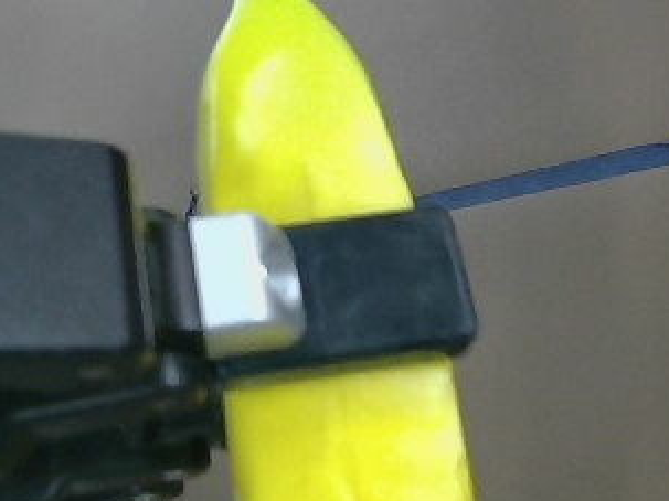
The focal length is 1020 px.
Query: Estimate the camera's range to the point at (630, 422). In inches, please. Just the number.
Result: 14.2
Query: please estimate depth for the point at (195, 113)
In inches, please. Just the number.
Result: 23.6
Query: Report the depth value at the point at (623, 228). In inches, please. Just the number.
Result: 14.9
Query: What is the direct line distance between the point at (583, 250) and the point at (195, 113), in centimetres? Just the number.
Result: 28.7
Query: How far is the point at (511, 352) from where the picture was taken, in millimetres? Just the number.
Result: 403
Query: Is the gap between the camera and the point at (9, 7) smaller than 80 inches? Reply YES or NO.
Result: YES
